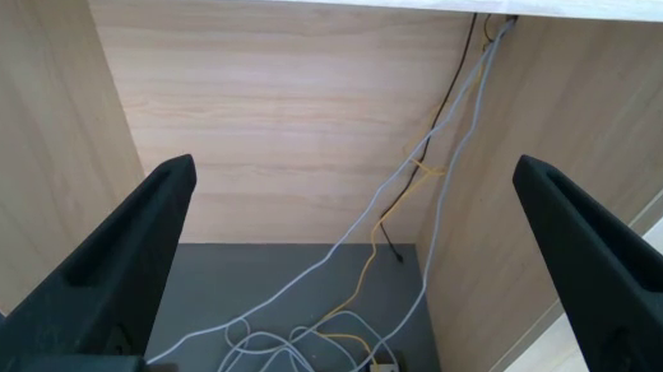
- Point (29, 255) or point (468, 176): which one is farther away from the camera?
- Point (468, 176).
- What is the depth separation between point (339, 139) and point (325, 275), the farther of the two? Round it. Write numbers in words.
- Twenty centimetres.
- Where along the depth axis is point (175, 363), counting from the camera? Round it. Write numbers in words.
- Ninety-eight centimetres.
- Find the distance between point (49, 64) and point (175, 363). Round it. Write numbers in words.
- Seventy centimetres.
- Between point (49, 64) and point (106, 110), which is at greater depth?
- Point (106, 110).
